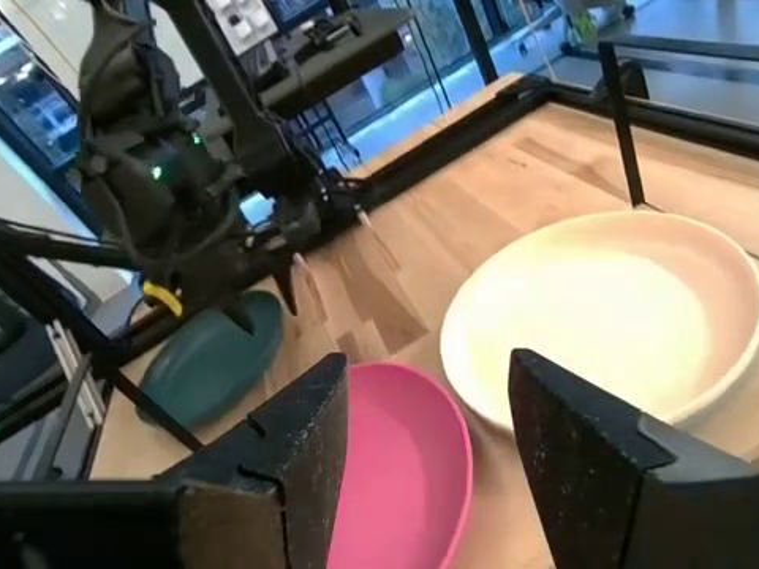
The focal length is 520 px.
Which way should the gripper drift, left or right, to bump into the cream plate seen at <622, 291>?
Right.

If I flick the cream plate seen at <622, 291> sideways toward whichever left-or-right border of the image is closest, does it go left or right?
Right.

